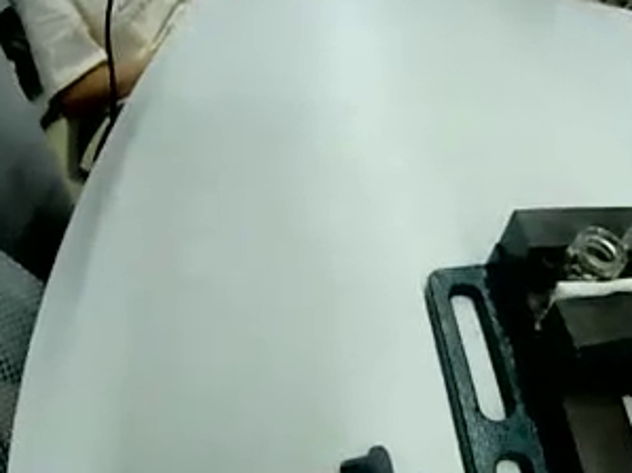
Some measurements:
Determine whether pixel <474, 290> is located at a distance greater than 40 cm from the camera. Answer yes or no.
No

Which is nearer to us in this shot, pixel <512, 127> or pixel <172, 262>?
pixel <172, 262>

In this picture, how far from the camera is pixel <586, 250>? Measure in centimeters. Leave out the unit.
13.4

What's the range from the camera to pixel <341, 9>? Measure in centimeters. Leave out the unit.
42.7

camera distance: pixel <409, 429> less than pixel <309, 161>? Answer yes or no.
Yes

